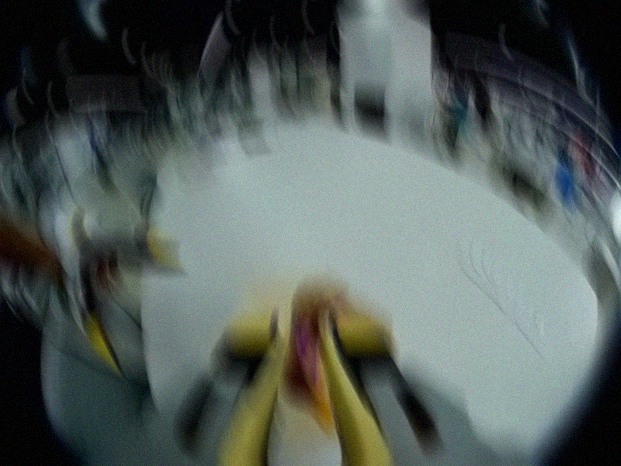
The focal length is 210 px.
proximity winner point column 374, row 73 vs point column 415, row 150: point column 415, row 150
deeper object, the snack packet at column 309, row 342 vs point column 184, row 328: point column 184, row 328
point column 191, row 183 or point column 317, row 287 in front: point column 317, row 287
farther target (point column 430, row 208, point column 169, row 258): point column 430, row 208
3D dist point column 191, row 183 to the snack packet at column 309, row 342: 693 millimetres
